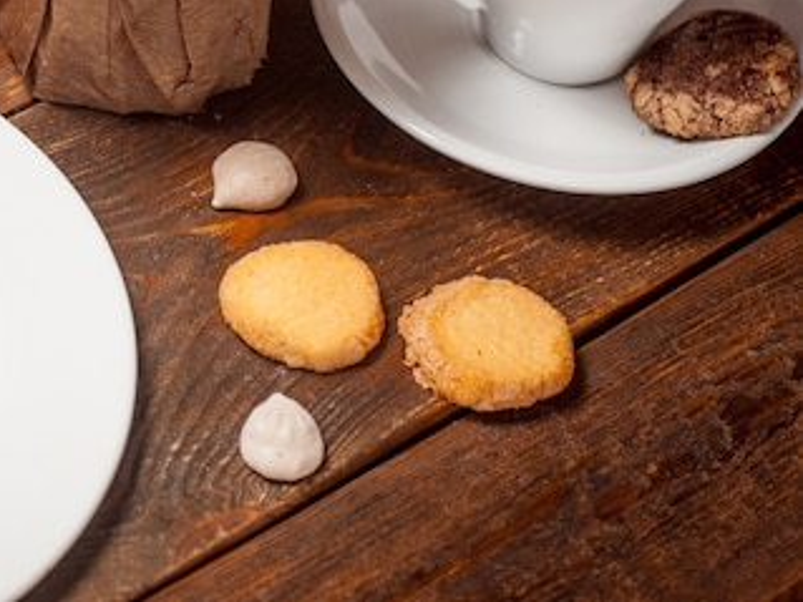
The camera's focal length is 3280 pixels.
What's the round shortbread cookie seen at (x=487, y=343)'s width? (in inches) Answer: 2.0
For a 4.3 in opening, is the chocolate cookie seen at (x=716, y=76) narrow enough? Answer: yes
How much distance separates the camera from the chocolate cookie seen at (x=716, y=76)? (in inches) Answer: 37.3
